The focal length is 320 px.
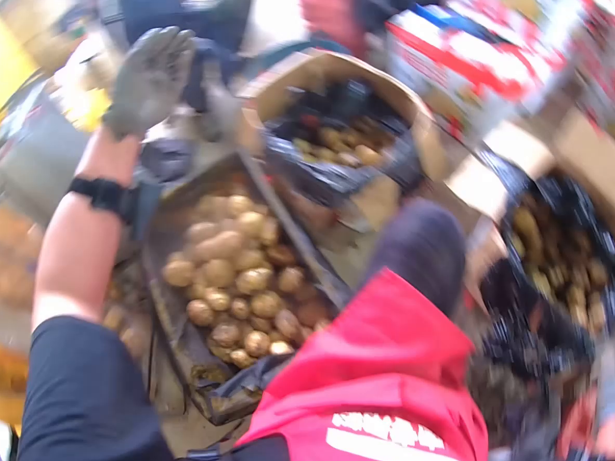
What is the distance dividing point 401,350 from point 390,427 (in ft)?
0.376

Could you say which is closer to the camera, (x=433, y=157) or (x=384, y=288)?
(x=384, y=288)

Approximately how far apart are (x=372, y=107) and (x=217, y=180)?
0.547 meters

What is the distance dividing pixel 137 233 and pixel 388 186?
567 millimetres

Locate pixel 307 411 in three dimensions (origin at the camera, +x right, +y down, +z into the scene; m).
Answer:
(-0.004, 0.237, 0.373)

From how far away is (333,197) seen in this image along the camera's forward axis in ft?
2.477

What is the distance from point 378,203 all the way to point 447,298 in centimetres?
37.4

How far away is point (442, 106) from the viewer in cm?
100.0

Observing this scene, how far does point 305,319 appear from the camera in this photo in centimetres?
82.1

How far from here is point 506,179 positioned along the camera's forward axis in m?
0.635

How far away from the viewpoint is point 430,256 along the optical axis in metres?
0.409

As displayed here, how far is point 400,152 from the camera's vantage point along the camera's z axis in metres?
0.768

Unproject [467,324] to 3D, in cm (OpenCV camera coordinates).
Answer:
(44.2, 25.5, 77.9)

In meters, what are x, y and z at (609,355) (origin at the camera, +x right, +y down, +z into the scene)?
(0.458, 0.178, 0.292)

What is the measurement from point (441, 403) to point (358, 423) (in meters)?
0.121

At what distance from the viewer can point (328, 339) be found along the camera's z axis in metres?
0.459

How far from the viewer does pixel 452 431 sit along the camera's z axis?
0.337m

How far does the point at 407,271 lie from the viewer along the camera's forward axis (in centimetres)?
41.7

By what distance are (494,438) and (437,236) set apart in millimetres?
647
